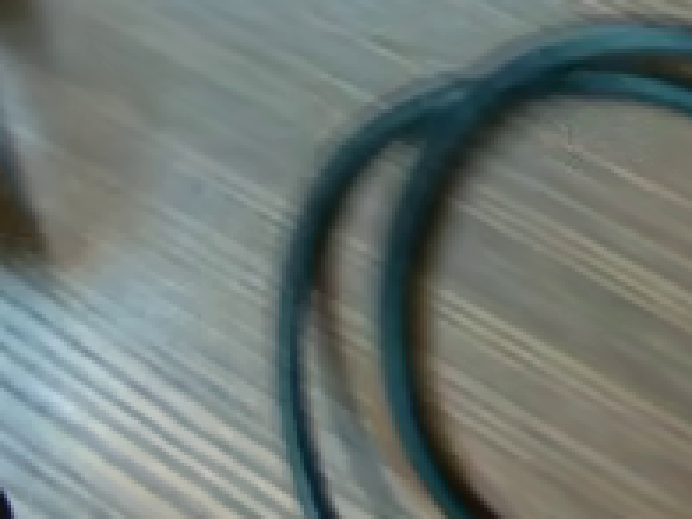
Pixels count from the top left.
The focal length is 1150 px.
Estimate the distance that separates the surface at (30,510) and the surface at (15,114). Roughly 8.2 centimetres
Estimate the distance that separates the surface at (619,86) and the surface at (432,277). Roughly 4.8 centimetres
Estimate the distance that separates the surface at (12,97) and the surface at (432,104). Roughly 9.1 centimetres
What is the distance between the camera and the surface at (619,86)? Roughly 18.1 centimetres
